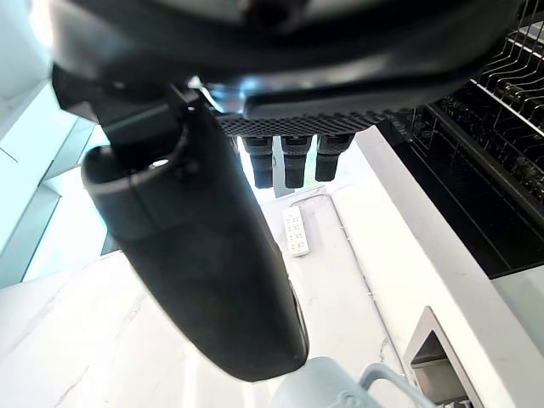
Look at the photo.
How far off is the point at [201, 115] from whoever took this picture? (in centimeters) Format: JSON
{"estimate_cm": 5.7}
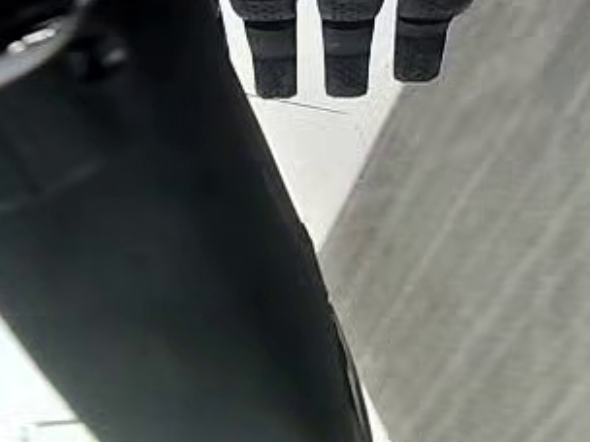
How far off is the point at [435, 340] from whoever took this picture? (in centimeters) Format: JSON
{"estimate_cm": 106.2}
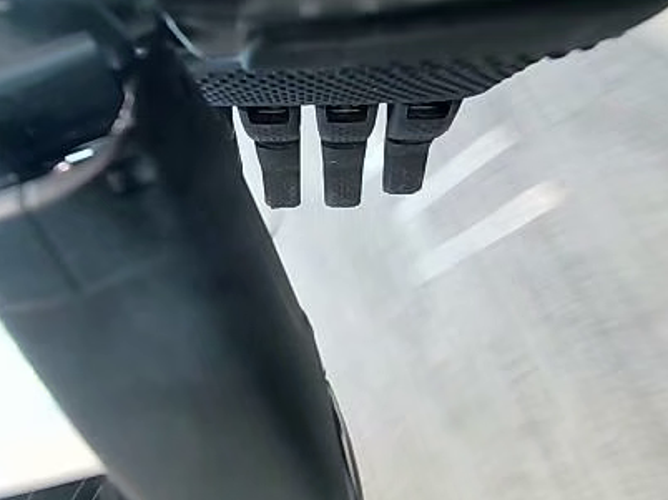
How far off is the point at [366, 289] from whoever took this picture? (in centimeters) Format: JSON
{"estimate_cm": 93.1}
